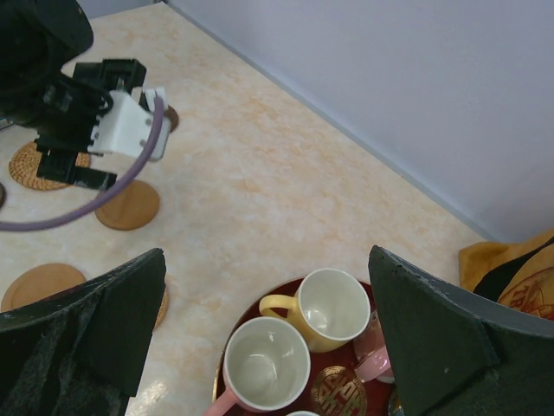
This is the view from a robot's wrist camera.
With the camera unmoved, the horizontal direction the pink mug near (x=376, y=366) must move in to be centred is left.
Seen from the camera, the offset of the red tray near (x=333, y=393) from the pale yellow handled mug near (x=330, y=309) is 0.000 m right, 0.094 m down and 0.027 m back.
